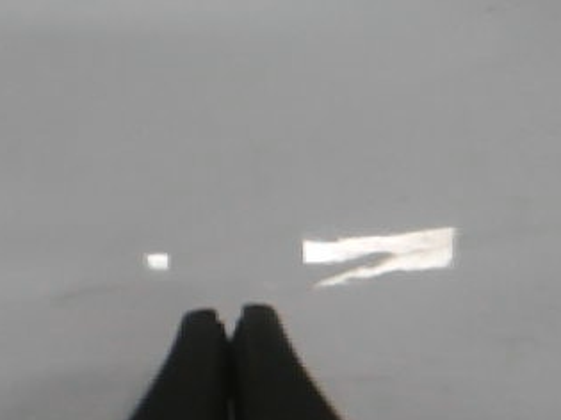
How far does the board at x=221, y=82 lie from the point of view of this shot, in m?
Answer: approx. 0.169 m
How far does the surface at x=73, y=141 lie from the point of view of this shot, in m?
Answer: approx. 0.168 m
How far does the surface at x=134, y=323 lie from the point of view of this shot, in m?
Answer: approx. 0.169 m
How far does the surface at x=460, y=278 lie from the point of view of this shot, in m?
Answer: approx. 0.173 m
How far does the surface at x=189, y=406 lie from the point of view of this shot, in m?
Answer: approx. 0.089 m
